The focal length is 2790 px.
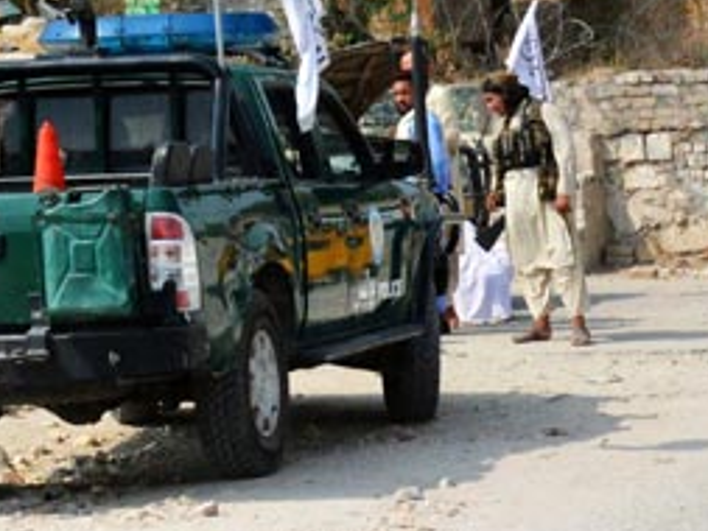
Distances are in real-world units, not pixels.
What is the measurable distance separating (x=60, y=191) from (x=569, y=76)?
1596 centimetres

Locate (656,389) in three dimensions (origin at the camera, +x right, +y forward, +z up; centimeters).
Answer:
(162, 1499, -67)

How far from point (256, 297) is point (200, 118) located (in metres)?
1.08

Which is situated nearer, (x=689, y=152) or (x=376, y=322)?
(x=376, y=322)

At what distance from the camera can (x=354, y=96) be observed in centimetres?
2369

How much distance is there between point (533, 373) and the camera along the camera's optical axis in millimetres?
16116

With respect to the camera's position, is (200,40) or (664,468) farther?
(200,40)

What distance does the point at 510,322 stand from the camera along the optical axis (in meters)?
19.3

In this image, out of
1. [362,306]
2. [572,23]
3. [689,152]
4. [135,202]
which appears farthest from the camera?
[572,23]

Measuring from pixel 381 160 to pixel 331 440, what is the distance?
1482mm

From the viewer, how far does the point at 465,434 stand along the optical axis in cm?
1357

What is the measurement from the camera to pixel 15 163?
42.7 ft

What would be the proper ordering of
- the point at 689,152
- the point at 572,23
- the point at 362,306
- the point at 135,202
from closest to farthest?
the point at 135,202, the point at 362,306, the point at 689,152, the point at 572,23

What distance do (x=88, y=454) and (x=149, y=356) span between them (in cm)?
234

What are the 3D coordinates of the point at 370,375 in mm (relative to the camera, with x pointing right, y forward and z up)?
(100, 16657, -660)

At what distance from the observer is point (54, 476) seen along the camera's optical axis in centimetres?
1276

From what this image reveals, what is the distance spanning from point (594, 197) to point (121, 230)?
41.6 feet

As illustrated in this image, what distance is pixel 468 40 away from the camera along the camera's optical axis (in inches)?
1153

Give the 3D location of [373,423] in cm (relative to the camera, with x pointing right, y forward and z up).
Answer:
(10, 1436, -81)

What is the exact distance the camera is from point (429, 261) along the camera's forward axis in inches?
577

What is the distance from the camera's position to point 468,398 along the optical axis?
49.7ft

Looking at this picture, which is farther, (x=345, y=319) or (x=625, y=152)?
(x=625, y=152)

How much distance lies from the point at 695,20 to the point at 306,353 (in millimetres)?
18138
